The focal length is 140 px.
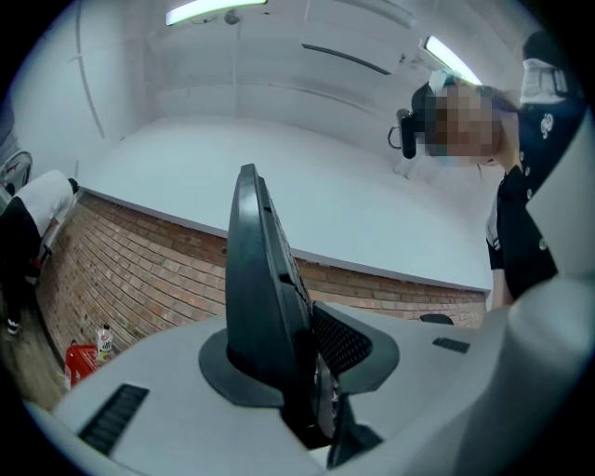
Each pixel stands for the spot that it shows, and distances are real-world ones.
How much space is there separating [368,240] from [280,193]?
0.624 metres

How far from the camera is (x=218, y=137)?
44.41 inches

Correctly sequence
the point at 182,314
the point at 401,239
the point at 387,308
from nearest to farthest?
1. the point at 182,314
2. the point at 387,308
3. the point at 401,239

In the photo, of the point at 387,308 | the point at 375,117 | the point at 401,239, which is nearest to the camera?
the point at 387,308

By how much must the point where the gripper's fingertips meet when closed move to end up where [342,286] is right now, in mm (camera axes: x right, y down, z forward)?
(252, 246, 634)

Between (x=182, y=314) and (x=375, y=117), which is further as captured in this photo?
(x=375, y=117)

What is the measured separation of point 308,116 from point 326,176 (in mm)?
1042

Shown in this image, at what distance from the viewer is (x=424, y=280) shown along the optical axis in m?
0.761

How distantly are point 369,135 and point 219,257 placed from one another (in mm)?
2051

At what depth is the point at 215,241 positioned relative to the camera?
0.750 m

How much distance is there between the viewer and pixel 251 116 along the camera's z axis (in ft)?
4.869

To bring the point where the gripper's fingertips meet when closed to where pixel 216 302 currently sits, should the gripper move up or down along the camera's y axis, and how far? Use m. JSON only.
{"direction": "down", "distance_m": 0.279}

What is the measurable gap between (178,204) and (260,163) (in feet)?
2.117

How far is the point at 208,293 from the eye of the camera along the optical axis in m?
0.597

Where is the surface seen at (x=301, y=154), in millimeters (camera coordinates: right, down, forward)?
(45, -728, 1175)

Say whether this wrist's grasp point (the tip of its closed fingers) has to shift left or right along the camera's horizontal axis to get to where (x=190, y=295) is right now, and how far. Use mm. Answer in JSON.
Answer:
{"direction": "left", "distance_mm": 543}

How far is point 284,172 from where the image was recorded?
38.81 inches

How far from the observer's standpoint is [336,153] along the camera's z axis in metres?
1.337

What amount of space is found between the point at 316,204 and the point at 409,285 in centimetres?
89.4

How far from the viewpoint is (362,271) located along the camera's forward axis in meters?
0.748

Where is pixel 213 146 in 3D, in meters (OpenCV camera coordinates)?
(-0.750, -0.793, 1.025)

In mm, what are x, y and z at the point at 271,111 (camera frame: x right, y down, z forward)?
(-314, -1564, 1414)

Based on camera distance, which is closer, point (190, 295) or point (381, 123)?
point (190, 295)

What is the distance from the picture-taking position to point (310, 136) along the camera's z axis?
1477 millimetres

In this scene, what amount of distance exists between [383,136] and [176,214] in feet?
7.305

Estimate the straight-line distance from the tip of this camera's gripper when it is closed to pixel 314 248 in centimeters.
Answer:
59.0
